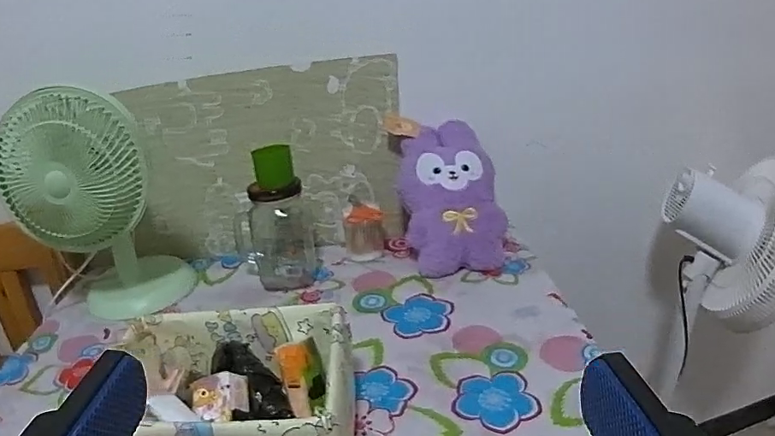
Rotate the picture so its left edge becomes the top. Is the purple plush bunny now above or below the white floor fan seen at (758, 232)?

above

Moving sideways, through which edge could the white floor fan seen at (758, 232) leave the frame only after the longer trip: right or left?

left

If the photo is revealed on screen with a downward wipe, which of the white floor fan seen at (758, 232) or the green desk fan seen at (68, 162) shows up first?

the green desk fan

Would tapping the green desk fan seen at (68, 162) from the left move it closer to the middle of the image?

yes

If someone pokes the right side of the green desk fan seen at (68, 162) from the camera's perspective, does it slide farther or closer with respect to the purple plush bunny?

farther

